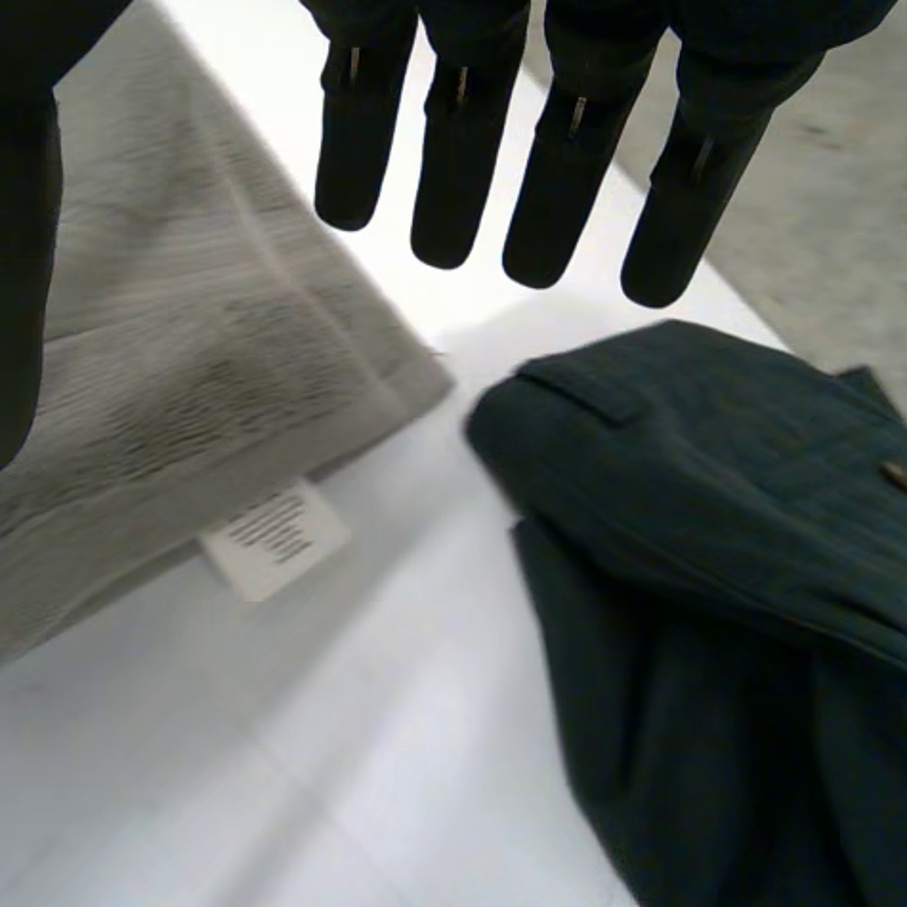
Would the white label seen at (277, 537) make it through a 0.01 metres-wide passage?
no
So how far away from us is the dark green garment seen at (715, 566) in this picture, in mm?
220 millimetres
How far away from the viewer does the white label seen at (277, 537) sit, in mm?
238 millimetres
